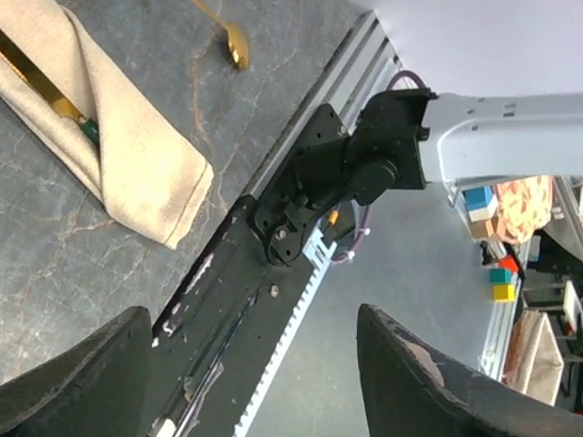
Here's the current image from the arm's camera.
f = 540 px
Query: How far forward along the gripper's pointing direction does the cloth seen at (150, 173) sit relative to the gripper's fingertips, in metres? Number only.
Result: 0.215
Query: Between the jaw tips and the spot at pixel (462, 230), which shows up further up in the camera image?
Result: the spot at pixel (462, 230)
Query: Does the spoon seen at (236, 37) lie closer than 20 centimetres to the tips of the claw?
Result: no
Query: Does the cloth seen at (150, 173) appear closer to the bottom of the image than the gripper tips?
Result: no
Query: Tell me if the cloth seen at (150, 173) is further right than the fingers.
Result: no
